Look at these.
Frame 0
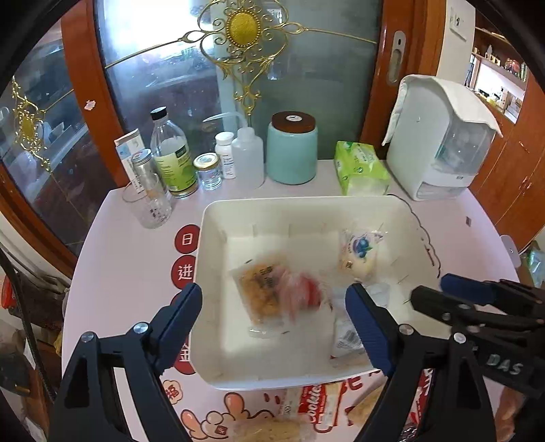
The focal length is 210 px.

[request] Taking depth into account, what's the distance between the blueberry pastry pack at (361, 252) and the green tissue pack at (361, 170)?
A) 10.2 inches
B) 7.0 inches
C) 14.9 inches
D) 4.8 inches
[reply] B
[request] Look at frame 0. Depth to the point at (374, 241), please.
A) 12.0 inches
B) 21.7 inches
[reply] A
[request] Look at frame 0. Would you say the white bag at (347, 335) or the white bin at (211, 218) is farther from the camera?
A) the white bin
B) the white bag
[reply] A
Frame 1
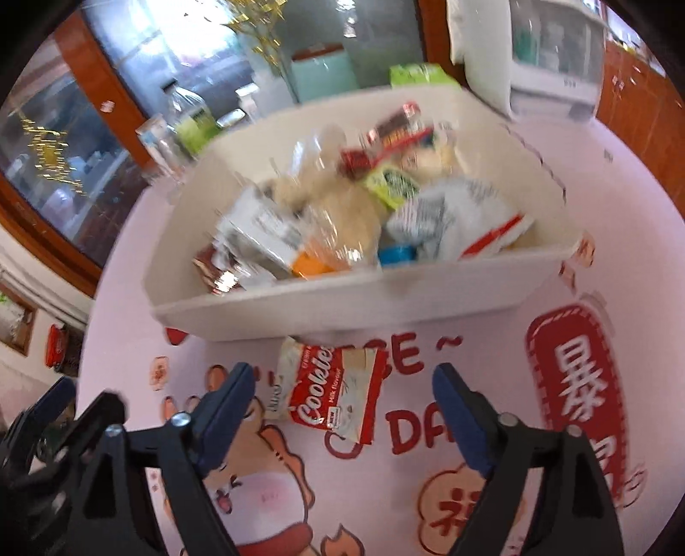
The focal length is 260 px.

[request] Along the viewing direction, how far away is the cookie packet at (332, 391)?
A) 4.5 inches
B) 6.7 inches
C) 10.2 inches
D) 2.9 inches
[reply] B
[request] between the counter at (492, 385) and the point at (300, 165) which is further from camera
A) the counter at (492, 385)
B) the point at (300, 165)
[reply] B
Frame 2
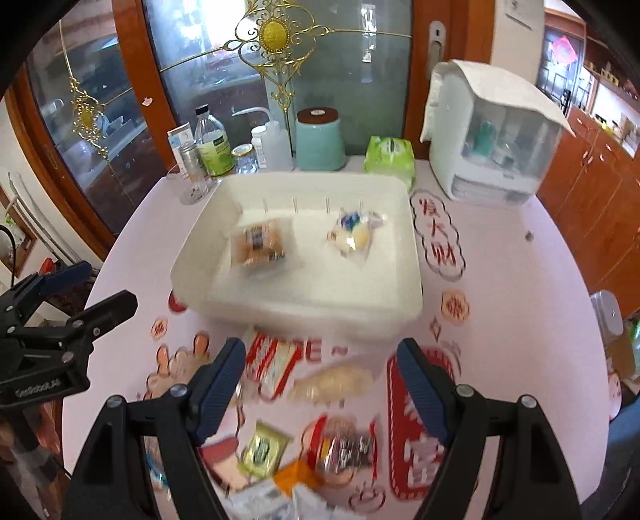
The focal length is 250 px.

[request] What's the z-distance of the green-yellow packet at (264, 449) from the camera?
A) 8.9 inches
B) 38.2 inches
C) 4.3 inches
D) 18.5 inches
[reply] A
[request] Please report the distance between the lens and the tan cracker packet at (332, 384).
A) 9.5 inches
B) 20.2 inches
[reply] A
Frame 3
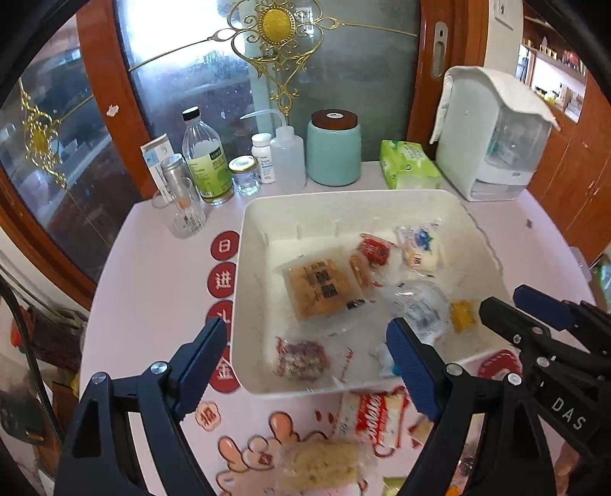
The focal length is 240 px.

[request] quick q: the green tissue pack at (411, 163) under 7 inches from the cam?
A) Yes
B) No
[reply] B
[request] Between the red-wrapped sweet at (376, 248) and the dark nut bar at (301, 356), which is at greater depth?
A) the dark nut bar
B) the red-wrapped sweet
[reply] B
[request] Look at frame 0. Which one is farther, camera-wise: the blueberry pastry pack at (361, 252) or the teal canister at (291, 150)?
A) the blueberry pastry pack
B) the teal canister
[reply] B
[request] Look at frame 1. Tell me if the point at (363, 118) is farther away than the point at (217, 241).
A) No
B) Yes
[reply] B
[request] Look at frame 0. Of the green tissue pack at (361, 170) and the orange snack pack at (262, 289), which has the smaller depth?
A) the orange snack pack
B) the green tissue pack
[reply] A
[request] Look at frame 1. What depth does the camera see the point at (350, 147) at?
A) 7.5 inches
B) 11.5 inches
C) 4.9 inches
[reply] B
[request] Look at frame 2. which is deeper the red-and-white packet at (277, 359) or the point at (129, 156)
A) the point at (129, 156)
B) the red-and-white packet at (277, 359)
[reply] A
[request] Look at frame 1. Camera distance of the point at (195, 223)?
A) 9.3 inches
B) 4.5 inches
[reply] A
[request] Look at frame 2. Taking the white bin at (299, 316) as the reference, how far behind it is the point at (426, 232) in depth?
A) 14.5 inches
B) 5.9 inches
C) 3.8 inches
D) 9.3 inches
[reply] B
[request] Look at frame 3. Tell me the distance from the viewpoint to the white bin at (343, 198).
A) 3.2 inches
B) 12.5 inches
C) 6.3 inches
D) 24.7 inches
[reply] B
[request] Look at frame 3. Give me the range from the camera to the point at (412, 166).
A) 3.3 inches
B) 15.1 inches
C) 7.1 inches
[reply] B
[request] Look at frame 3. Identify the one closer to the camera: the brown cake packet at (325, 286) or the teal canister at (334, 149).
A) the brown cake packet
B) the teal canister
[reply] A
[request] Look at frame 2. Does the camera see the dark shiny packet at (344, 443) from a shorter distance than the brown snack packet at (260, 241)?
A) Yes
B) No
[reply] A
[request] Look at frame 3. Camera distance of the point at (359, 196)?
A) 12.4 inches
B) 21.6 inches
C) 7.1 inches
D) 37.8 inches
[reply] A
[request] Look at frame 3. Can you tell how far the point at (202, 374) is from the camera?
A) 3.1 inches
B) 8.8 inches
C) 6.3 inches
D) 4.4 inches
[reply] A
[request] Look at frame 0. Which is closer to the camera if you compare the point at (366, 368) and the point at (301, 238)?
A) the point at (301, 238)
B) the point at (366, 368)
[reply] B
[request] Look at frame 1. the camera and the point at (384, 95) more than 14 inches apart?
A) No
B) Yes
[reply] A
